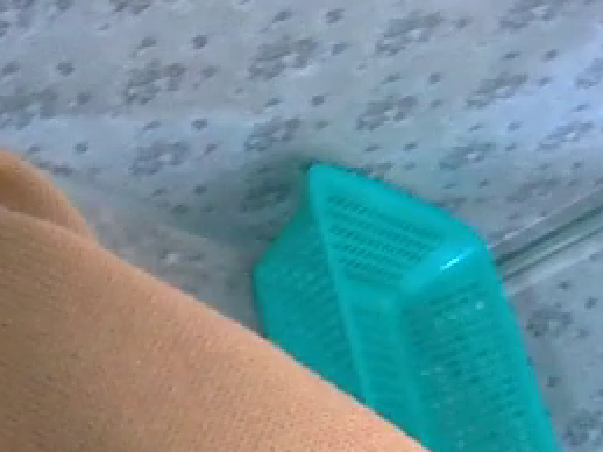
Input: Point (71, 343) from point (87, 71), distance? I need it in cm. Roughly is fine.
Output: 54 cm
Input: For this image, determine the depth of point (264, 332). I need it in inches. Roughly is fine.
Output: 29 in
